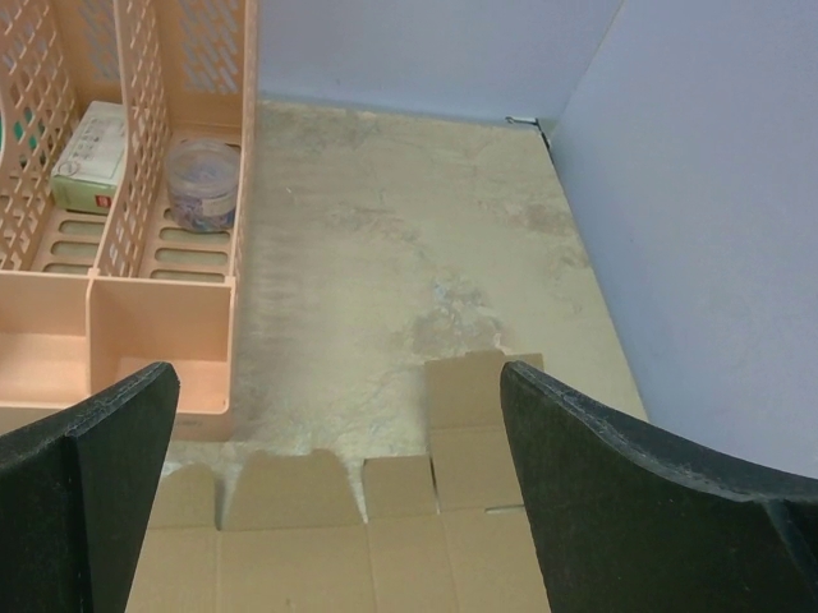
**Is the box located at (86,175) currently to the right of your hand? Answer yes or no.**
No.

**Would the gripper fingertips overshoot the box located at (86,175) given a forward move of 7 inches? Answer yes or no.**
No.

